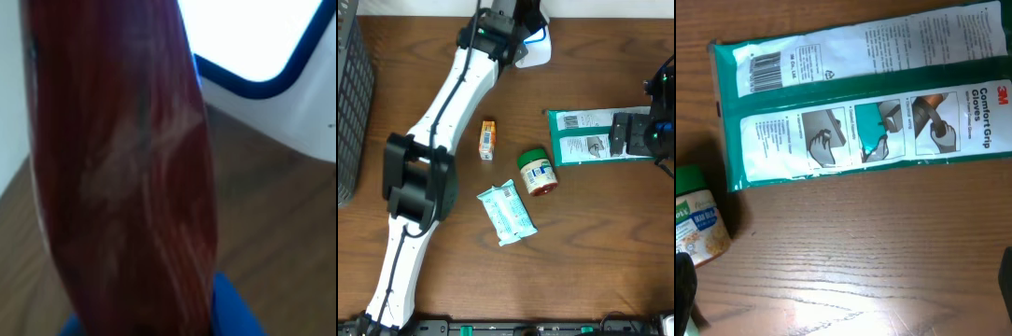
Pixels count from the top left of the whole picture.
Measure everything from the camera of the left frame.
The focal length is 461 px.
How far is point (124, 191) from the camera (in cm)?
6.2
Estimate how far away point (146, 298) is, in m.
0.066
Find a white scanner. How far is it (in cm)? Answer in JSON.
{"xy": [319, 9], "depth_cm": 14.4}
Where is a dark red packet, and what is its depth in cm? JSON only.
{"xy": [116, 164], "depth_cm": 6.2}
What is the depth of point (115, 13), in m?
0.059
